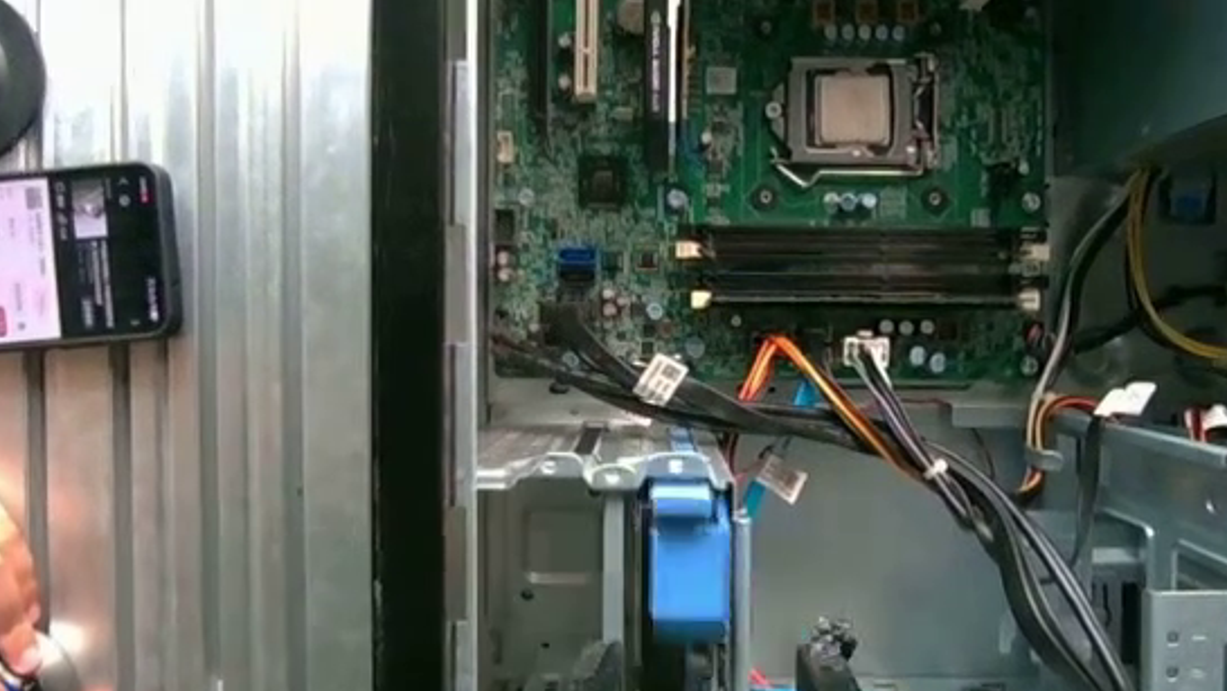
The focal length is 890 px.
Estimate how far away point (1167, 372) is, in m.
0.40
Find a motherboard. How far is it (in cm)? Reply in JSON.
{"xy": [771, 59], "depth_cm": 39.0}
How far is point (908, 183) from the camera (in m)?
0.39
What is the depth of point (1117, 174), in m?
0.38
